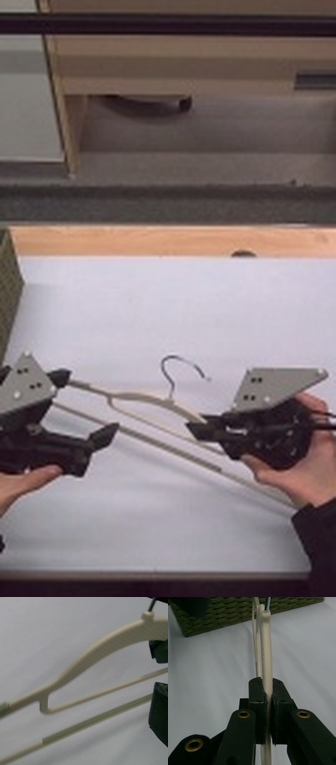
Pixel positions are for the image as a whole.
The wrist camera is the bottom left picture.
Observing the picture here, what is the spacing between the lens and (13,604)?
0.42 metres

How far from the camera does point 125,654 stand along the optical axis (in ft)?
1.15

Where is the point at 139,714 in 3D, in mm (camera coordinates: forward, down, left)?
(273, 43, -70)

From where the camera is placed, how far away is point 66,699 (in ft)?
0.88

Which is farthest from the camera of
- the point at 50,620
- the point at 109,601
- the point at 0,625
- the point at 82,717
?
the point at 109,601

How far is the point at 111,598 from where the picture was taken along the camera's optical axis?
1.596 feet

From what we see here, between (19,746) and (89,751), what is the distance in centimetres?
8.0

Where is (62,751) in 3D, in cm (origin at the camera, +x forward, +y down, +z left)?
(22.0, 7.9, 2.4)

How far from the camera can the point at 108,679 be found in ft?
1.00

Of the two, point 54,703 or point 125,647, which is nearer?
point 54,703

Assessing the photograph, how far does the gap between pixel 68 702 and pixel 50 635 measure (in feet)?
0.51

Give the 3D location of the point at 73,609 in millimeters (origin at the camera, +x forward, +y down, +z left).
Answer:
(433, -158, 24)

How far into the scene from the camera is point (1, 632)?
1.137 feet

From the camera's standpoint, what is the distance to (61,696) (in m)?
0.27

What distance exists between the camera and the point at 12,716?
0.775 feet

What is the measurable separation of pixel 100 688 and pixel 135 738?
0.265ft

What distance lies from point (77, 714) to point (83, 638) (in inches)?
6.54

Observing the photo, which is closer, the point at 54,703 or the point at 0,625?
the point at 54,703

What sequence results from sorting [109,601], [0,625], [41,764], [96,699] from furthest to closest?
[109,601] → [0,625] → [96,699] → [41,764]

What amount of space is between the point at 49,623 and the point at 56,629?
0.077 ft

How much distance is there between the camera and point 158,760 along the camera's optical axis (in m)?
0.23

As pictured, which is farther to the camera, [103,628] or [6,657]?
[103,628]

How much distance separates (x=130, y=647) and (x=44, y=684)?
17.5 centimetres
